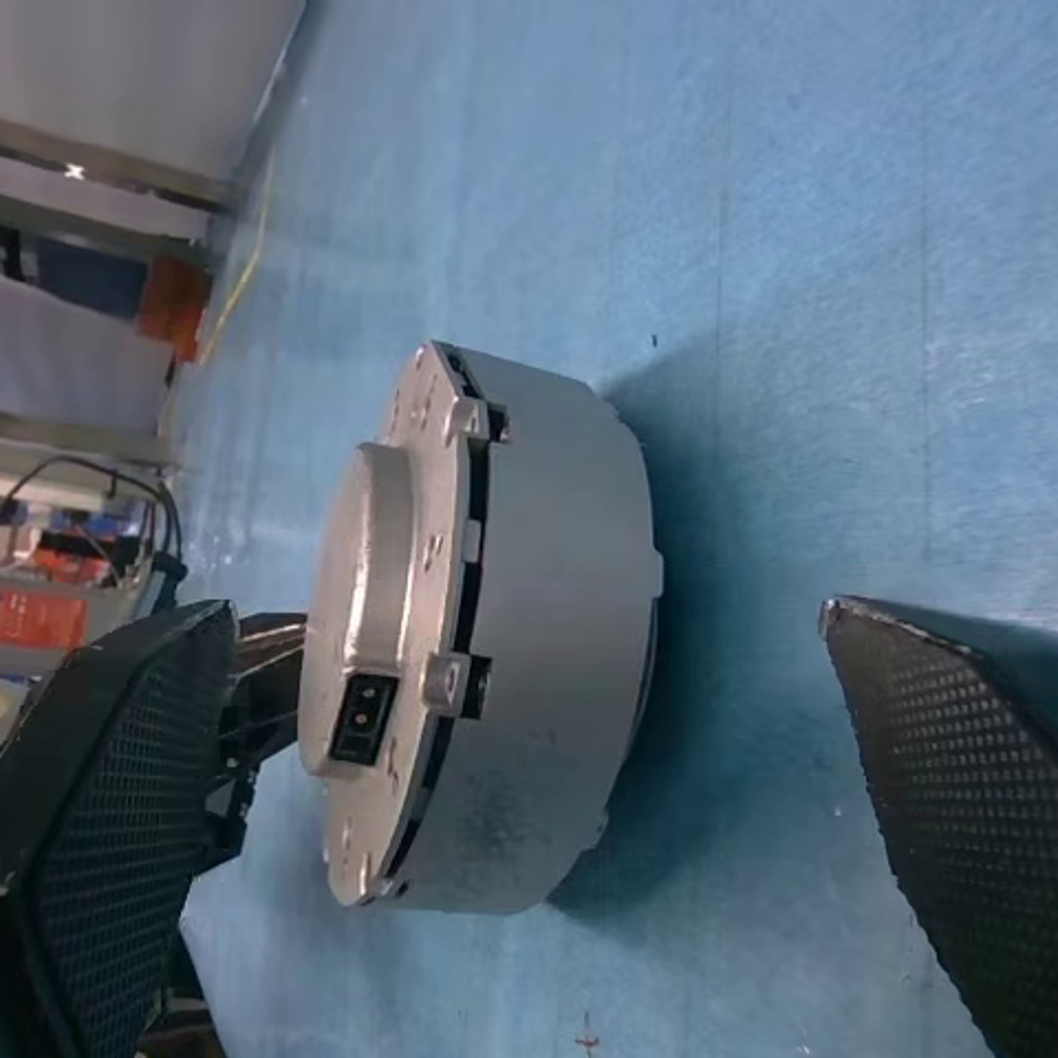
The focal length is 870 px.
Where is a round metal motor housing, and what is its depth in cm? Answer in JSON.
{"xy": [490, 578], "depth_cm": 11.4}
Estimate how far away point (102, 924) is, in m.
0.07
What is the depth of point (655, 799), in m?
0.14
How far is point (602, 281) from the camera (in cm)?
18.3
